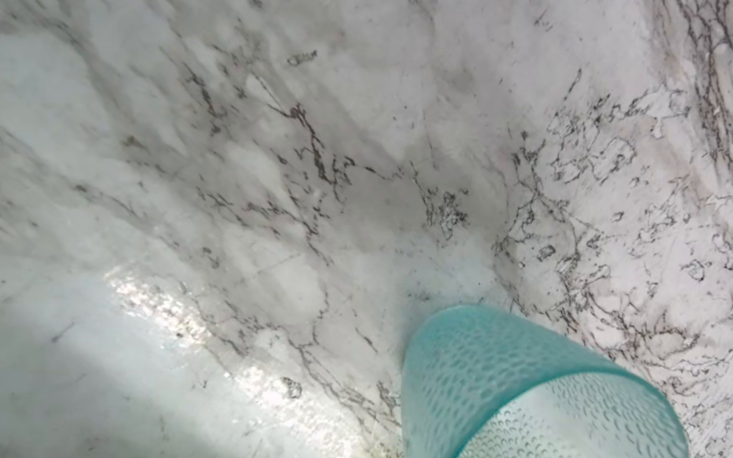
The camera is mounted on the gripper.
### What's the camera's distance to the surface at 544,131? In inches, please. No need to be exact.
8 in

### From the camera, how far is the surface at 96,191? In inches, please. No need to be exact.
7 in

### How much distance separates the camera from the surface at 145,89? In inches, please. No need to be exact.
7 in

### Give me the range from the camera to the surface at 415,206. In inches, please. No need to be exact.
7 in

### what is distance between the surface at 415,206 and the surface at 132,450
In inches, please. No need to be exact.
6 in

### is the surface at 455,197 further away than 3 in from cam
yes

### Can you estimate how far the surface at 455,197 is from the surface at 96,191? In inches, please. No need to be exact.
5 in

